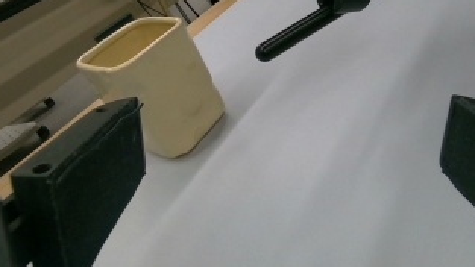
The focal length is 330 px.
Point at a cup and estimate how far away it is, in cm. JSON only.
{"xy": [155, 87], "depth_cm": 26.5}
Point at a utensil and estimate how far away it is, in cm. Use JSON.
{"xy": [299, 34], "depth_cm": 20.5}
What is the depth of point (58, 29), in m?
1.311
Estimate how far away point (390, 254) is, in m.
0.189
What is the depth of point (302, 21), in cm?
20.8
